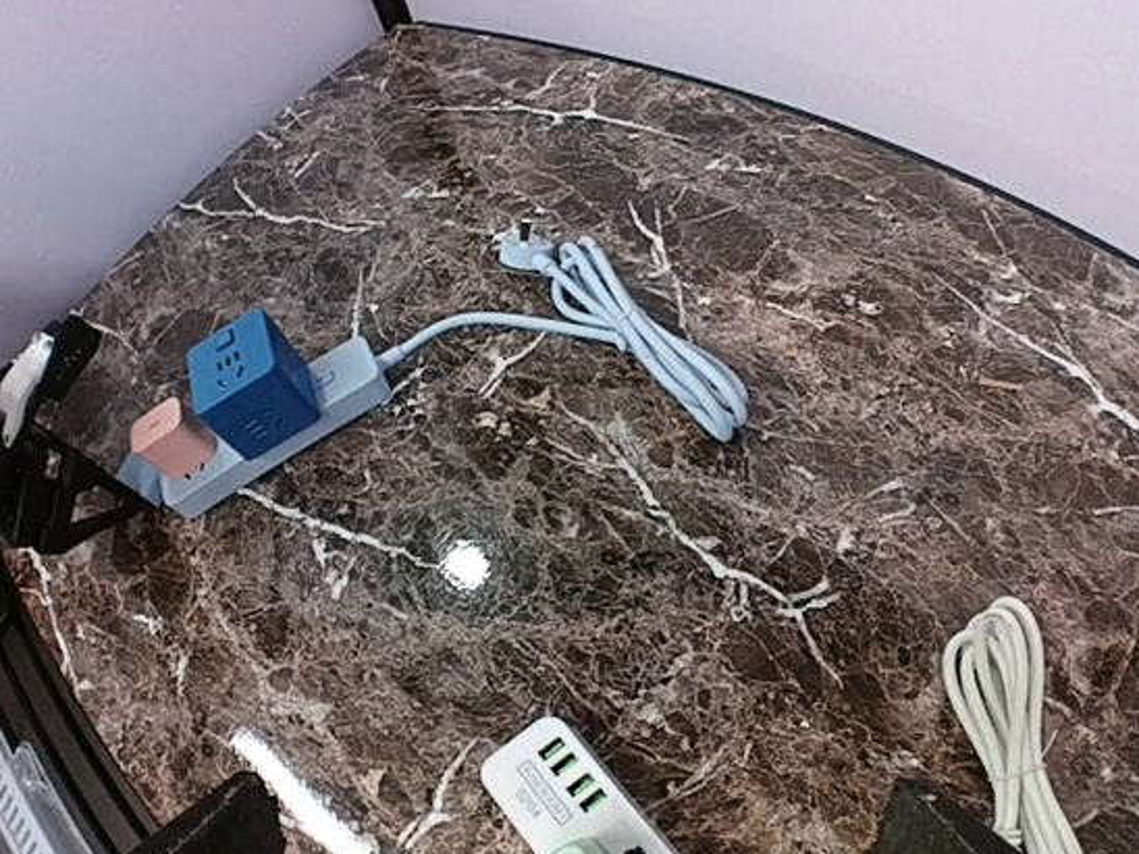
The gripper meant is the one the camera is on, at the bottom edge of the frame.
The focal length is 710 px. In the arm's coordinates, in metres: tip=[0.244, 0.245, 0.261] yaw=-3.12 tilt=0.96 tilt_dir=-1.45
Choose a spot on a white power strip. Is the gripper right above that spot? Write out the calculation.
White power strip: pixel (549, 784)
Where the gripper would land: (662, 823)
Offset right in the picture ≈ -0.049 m
Offset up in the picture ≈ 0.019 m
Picture right, in the arm's axes = (cos(yaw), sin(yaw)) = (cos(-3.12), sin(-3.12)) = (-1.000, -0.022)
Picture up, in the arm's axes = (-sin(yaw), cos(yaw)) = (0.022, -1.000)
Move = offset right × picture right + offset up × picture up = -0.049 × (-1.000, -0.022) + 0.019 × (0.022, -1.000) = (0.049, -0.018) m
Target = tip + move = (0.244, 0.245) + (0.049, -0.018) = (0.293, 0.227) m
Distance to move = √(0.049² + (-0.018)²) = 0.052 m
Lined up (within 0.02 m)? 0.052 ≥ 0.02, so no
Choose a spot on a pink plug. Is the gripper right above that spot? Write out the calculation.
Pink plug: pixel (171, 437)
Where the gripper would land: (662, 823)
Offset right in the picture ≈ -0.286 m
Offset up in the picture ≈ 0.208 m
Picture right, in the arm's axes = (cos(yaw), sin(yaw)) = (cos(-3.12), sin(-3.12)) = (-1.000, -0.022)
Picture up, in the arm's axes = (-sin(yaw), cos(yaw)) = (0.022, -1.000)
Move = offset right × picture right + offset up × picture up = -0.286 × (-1.000, -0.022) + 0.208 × (0.022, -1.000) = (0.291, -0.202) m
Target = tip + move = (0.244, 0.245) + (0.291, -0.202) = (0.535, 0.043) m
Distance to move = √(0.291² + (-0.202)²) = 0.354 m
Lined up (within 0.02 m)? 0.354 ≥ 0.02, so no
